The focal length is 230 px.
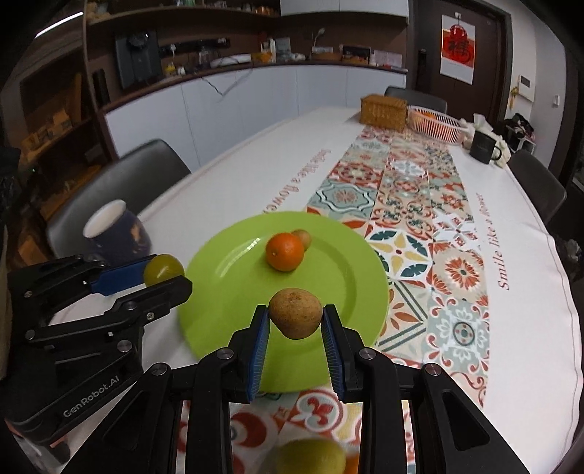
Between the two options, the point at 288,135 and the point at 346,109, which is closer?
the point at 288,135

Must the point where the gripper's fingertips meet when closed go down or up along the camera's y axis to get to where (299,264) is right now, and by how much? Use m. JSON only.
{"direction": "up", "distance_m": 0.021}

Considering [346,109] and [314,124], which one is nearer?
[314,124]

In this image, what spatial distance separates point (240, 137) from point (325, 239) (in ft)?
3.909

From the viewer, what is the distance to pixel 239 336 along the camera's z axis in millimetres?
91

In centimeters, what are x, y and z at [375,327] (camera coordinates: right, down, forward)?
(7.1, 6.7, 18.3)

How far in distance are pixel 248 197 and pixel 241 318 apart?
0.221 metres

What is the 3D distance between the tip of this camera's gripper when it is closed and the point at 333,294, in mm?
104

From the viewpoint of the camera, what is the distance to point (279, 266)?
232 millimetres

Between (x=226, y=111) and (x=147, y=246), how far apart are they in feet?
3.494

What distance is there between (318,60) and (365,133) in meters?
1.447

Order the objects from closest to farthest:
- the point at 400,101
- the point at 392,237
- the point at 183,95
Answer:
the point at 392,237
the point at 400,101
the point at 183,95

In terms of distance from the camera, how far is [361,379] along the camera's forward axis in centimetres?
6.7

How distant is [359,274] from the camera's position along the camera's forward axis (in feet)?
0.753

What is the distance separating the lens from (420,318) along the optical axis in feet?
0.667

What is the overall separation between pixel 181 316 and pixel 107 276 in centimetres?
10.0

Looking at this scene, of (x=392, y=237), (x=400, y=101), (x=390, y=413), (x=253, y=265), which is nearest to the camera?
(x=390, y=413)

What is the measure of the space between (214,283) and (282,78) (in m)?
1.669

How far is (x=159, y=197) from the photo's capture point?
1.388 ft

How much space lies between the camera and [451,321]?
0.195 m

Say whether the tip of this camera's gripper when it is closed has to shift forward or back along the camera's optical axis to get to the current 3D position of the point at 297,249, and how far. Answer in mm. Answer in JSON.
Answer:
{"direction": "forward", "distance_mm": 101}

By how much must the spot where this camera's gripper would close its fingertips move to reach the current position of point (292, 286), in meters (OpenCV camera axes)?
(-0.004, 0.001, 0.106)

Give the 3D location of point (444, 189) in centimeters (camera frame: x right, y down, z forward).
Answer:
(30.1, -12.4, 37.2)

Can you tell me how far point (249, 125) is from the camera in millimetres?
1216

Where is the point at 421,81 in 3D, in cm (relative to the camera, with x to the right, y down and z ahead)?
(114.1, -154.2, 135.5)

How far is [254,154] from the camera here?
0.495 meters
